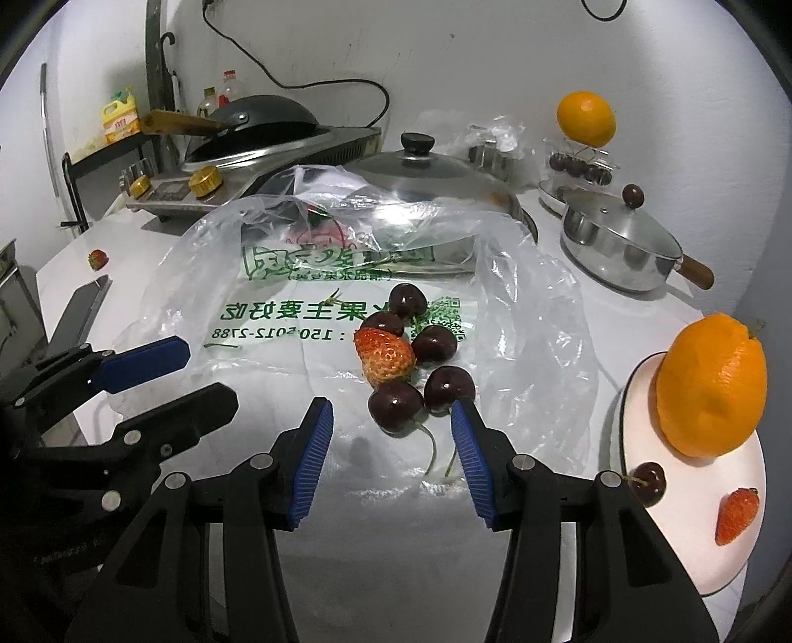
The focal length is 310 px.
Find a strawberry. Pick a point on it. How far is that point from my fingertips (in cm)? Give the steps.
Where the fingertips would meet: pixel (393, 408), depth ≈ 12.9 cm
Strawberry: pixel (386, 355), depth ≈ 16.7 cm
Ahead = object depth - fingertip depth = 16.7 - 12.9 = 3.8 cm
Right of the fingertips ≈ -0.4 cm
Down from the fingertips ≈ -1.9 cm
Straight-line distance = √(ahead² + right² + down²) = √(3.8² + (-0.4)² + (-1.9)²) = 4.3 cm
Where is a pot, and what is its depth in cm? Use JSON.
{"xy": [609, 237], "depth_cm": 23.9}
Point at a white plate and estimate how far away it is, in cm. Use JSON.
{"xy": [639, 447], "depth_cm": 13.3}
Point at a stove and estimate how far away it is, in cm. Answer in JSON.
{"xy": [334, 146], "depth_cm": 39.0}
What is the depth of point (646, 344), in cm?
21.1
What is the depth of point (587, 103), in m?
0.275
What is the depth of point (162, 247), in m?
0.338
